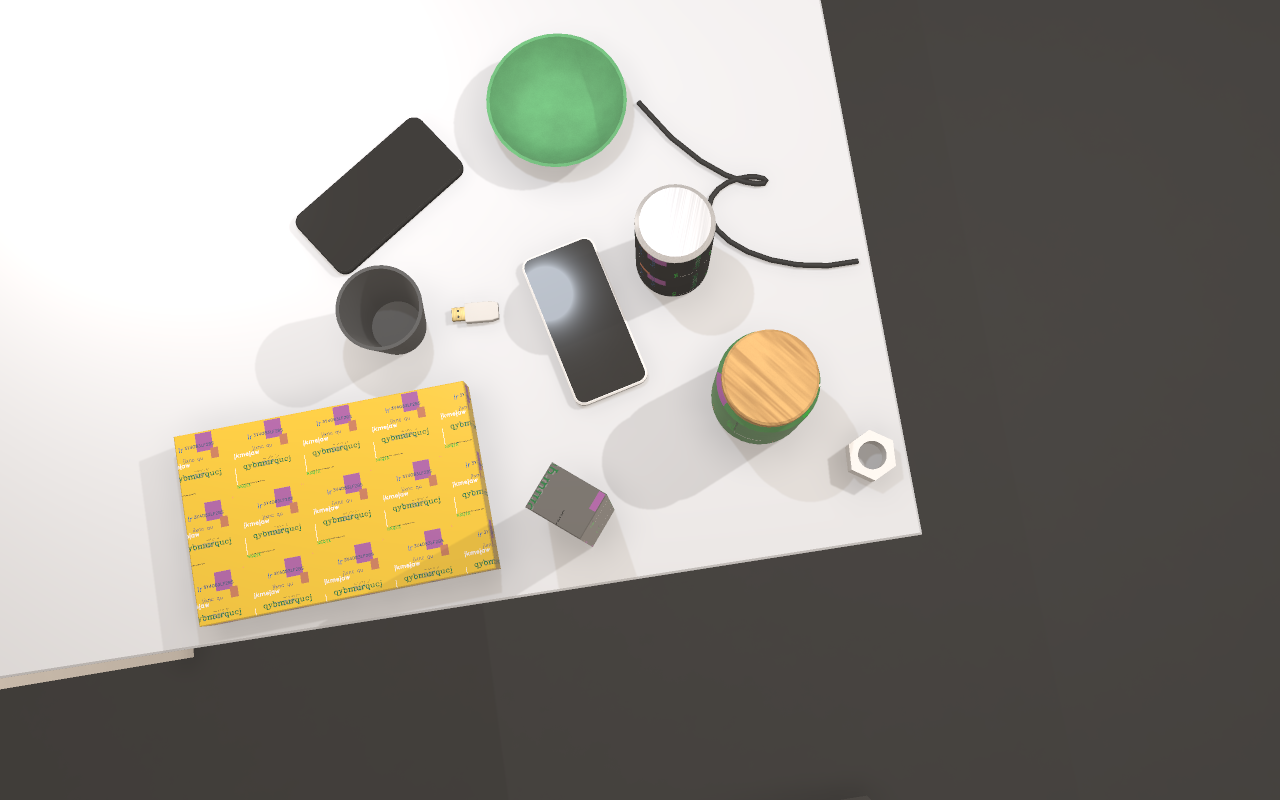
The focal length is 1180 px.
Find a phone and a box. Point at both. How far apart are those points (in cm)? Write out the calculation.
Phone: pixel (584, 321), depth ≈ 105.3 cm
Box: pixel (335, 503), depth ≈ 100.3 cm
Difference across the image ≈ 26.3 cm
Depth difference = 105.3 - 100.3 = 5.0 cm
Distance = √(difference across the image² + depth difference²) = √(26.3² + 5.0²) = 26.8 cm
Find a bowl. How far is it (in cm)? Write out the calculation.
Pixel: (556, 100)
Opposite edges: (489, 116), (624, 83)
Size in pixels = √((624 - 489)² + (116 - 83)²) = 139 px
Actual size ≈ 12.6 cm
Depth = focal length · actual size / size in pixels = 1180 · 12.6 / 139 = 107.0 cm
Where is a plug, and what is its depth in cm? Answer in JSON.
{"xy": [476, 312], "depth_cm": 105.4}
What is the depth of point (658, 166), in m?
1.08
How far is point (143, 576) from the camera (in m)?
1.03
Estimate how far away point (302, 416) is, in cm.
101.5
